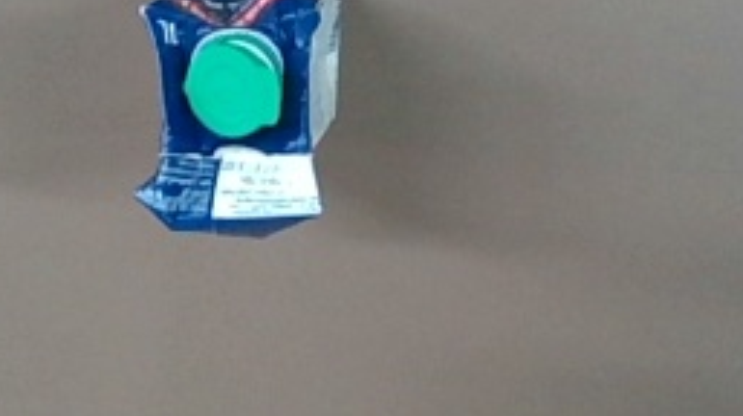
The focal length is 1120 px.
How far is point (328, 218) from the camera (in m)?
0.565
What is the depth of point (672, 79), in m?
0.546
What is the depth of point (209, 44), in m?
0.348
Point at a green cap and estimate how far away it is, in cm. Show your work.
Pixel: (235, 67)
Edges: (234, 30), (234, 137)
Apparent size = 137 - 30 = 107 px
Actual size ≈ 3.4 cm
Depth = focal length × actual size / apparent size = 1120 × 3.4 / 107 = 35.6 cm
